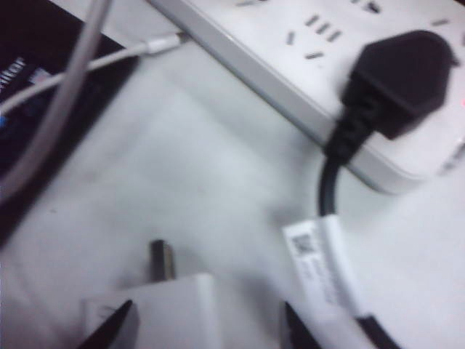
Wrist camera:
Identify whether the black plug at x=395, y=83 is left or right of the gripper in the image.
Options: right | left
right
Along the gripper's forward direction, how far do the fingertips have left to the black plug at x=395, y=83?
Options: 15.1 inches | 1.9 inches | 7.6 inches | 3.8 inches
1.9 inches
